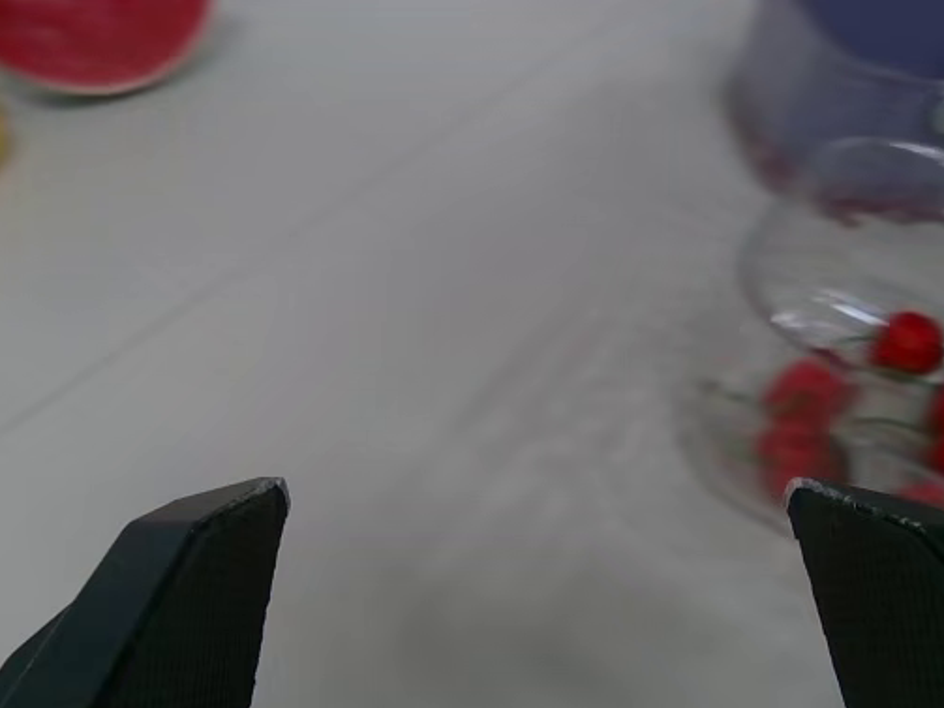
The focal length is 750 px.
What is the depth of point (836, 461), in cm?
27.9
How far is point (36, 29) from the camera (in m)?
0.352
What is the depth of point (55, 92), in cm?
38.5
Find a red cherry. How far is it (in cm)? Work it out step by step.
Pixel: (909, 344)
Edge pixels: (903, 370), (917, 311)
Size in the image = sqrt((917 - 903)**2 + (370 - 311)**2) = 61 px
Real size ~ 2.6 cm
Distance from the camera = focal length * real size / size in the image = 750 * 2.6 / 61 = 32.0 cm
